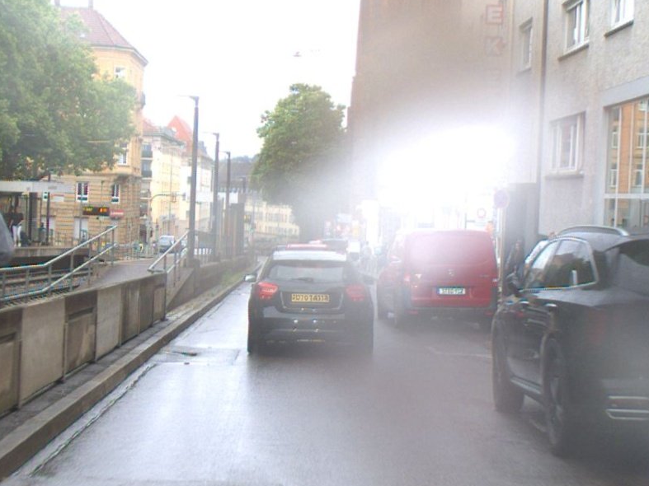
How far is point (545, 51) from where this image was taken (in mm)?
35146

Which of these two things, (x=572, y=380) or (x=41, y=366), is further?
(x=41, y=366)

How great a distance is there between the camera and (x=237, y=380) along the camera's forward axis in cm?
1536

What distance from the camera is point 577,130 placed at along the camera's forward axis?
31924mm

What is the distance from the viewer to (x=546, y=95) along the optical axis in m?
35.1

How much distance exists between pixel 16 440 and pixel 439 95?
173 ft

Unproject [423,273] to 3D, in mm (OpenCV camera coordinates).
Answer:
(1811, 526, 24500)

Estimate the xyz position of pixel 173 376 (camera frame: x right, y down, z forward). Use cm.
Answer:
(-176, 148, 1550)

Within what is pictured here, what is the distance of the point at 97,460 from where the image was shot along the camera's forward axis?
978cm

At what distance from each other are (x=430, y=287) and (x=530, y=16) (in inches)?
557

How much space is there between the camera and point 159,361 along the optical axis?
681 inches

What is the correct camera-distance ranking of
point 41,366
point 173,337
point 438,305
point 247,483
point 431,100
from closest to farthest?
point 247,483, point 41,366, point 173,337, point 438,305, point 431,100

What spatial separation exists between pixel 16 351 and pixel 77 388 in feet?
8.29

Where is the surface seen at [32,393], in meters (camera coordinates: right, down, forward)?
(-2.41, 1.19, 10.96)

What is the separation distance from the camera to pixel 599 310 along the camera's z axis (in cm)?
931

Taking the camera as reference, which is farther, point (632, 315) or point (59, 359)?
point (59, 359)

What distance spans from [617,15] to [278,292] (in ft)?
44.4

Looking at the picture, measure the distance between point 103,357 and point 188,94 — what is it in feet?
60.4

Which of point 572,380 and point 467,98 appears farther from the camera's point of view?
point 467,98

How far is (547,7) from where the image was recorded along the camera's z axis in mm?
35121

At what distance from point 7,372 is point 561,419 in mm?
4128

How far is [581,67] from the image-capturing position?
3098 centimetres

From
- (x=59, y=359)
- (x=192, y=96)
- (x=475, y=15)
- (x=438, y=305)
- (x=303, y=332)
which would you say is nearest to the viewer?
(x=59, y=359)
